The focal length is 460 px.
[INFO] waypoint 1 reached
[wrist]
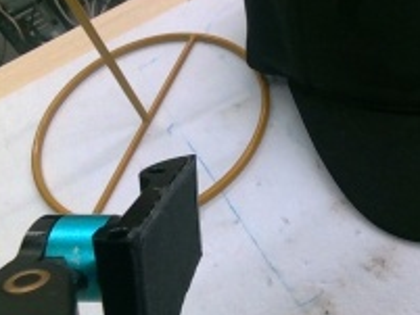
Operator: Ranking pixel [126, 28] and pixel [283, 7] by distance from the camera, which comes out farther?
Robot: pixel [126, 28]
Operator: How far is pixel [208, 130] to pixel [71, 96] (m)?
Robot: 0.113
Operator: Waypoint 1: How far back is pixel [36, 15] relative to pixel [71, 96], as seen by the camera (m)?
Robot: 1.044
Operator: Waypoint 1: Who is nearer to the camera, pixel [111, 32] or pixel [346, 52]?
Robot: pixel [346, 52]
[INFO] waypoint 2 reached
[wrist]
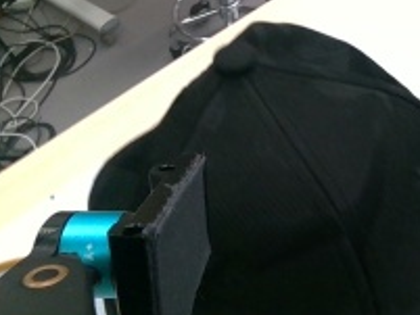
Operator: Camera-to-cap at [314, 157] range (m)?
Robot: 0.146
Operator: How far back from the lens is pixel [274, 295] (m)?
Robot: 0.152
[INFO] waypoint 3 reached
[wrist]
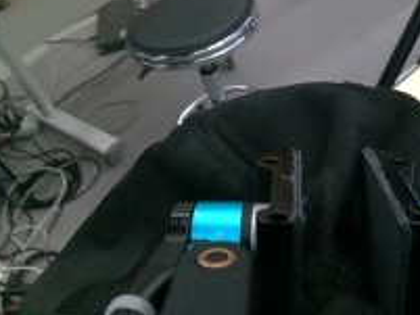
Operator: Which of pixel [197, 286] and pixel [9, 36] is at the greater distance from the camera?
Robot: pixel [9, 36]
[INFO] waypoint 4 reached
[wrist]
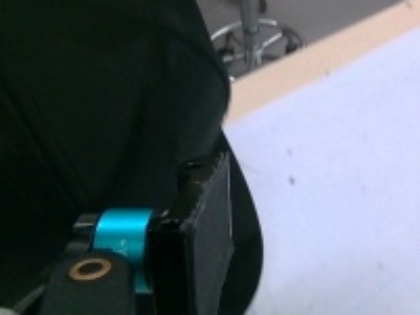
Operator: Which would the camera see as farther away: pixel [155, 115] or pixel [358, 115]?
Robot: pixel [358, 115]
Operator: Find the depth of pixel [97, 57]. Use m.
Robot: 0.160
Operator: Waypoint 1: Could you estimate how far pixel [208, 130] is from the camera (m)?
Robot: 0.287
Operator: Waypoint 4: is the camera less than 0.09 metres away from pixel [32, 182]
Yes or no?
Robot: No
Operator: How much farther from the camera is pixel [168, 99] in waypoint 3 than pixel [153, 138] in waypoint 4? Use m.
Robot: 1.551
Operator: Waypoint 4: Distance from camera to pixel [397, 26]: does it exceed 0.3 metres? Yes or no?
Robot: Yes
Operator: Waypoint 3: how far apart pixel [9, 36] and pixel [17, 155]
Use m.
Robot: 0.403
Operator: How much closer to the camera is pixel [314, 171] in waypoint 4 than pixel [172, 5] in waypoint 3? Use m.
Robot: 0.789
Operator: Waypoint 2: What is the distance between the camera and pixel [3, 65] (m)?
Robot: 1.506
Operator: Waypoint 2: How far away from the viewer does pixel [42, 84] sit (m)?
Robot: 1.443
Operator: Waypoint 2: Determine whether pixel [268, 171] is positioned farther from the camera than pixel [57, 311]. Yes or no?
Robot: Yes
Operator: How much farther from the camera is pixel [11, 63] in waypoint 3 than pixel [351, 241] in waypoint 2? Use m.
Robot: 1.446
